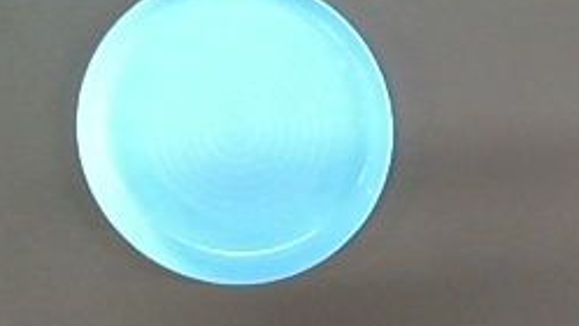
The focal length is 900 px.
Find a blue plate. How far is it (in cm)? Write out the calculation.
Position in the image: (233, 117)
Opposite edges: (77, 128), (391, 128)
Span in pixels = 391 - 77 = 314 px
Physical span ≈ 18.4 cm
Depth = focal length · physical span / span in pixels = 900 · 18.4 / 314 = 52.7 cm
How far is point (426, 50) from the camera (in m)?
0.54
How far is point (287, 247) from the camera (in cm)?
55.7
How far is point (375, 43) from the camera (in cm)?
53.6
